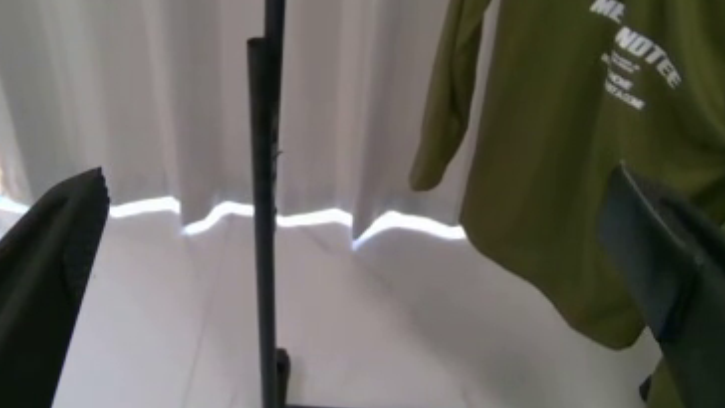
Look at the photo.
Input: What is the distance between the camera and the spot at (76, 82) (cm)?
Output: Depth: 138.6cm.
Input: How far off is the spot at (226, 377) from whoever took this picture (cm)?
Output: Maybe 123.7cm.
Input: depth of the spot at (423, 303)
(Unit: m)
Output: I'd estimate 1.432m.
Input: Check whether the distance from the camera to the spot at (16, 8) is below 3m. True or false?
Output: True
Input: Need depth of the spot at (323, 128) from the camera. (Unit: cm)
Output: Roughly 148.6cm.
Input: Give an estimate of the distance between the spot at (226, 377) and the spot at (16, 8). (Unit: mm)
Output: It's about 873mm.
